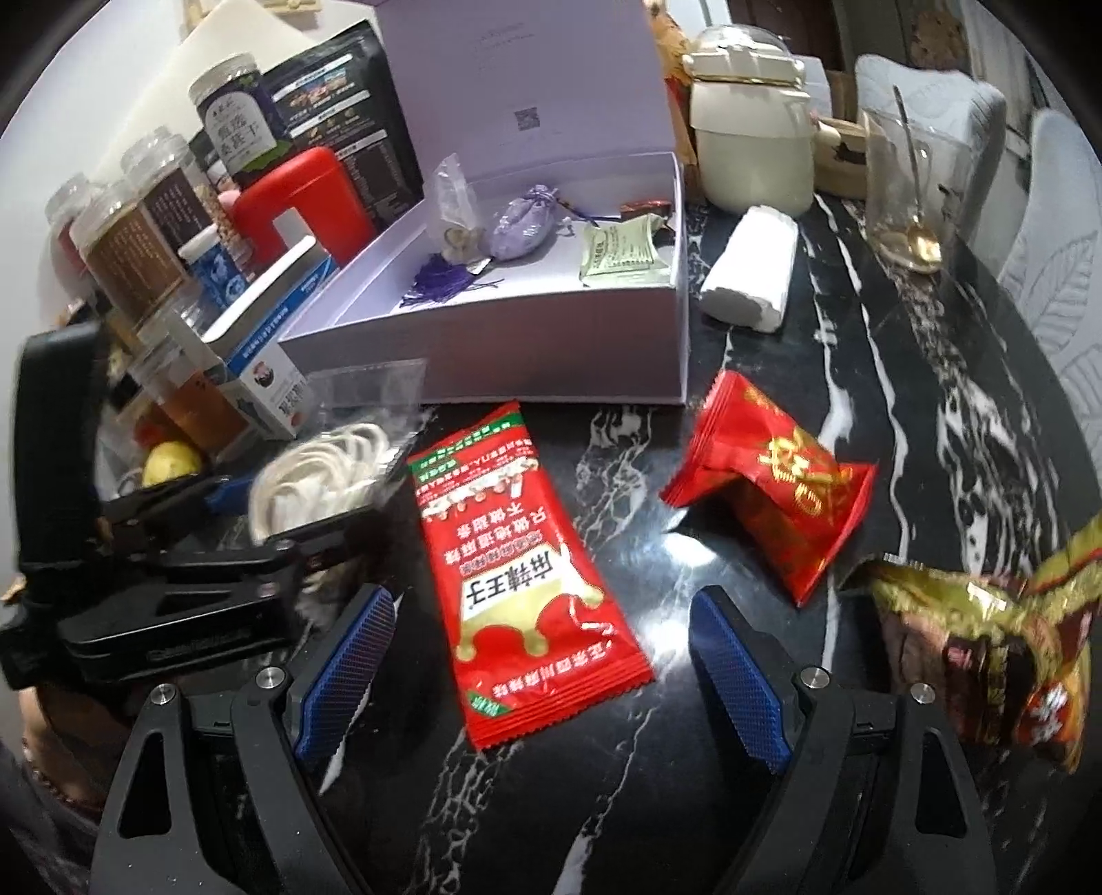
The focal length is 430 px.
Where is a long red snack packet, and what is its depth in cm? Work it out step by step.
Pixel: (522, 551)
Endpoints: (440, 613), (581, 540)
Apparent size = √((581 − 440)² + (613 − 540)²) = 159 px
True size ≈ 5.5 cm
Depth = focal length × true size / apparent size = 430 × 5.5 / 159 = 14.9 cm
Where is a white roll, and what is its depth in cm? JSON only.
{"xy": [751, 268], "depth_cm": 19.0}
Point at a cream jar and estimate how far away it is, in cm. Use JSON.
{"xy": [751, 138], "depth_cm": 19.8}
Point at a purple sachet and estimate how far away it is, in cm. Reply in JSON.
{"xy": [518, 217], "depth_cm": 27.4}
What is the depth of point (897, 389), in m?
0.147
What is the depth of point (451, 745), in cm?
11.8
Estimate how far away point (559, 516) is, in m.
0.150
